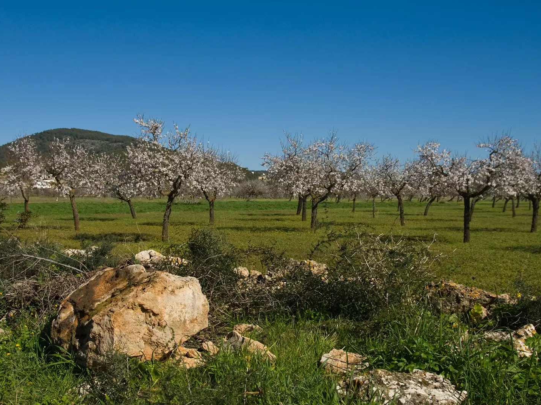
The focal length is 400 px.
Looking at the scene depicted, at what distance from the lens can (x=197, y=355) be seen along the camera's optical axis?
457 cm

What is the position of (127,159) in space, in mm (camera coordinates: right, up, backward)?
(-8114, 2446, -22581)

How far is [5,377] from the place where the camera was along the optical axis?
4.34 metres

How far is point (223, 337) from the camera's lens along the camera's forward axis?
4878mm

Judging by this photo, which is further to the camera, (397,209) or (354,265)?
(397,209)

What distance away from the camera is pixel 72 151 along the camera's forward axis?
28224 mm

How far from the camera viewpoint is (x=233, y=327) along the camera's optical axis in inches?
215

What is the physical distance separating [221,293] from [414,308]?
2818mm

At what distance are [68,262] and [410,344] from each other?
6.44m

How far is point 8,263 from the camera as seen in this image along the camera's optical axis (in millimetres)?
6872

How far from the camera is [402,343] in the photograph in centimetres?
432

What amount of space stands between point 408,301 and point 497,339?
43.6 inches

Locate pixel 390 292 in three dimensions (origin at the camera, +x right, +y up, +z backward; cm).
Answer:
(167, -126, -561)

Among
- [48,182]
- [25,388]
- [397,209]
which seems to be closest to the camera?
[25,388]

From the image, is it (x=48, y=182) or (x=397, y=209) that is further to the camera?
(x=397, y=209)

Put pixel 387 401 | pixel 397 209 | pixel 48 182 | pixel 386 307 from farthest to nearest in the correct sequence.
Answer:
pixel 397 209, pixel 48 182, pixel 386 307, pixel 387 401

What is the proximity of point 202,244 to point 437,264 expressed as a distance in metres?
4.59

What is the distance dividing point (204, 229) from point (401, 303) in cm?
386

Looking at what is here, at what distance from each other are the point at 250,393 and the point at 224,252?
11.4 feet

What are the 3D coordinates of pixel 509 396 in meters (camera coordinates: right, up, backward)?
(2.10, -1.71, -3.55)

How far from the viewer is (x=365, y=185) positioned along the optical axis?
45013 millimetres

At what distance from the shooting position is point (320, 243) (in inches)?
281

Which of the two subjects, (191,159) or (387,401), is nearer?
(387,401)
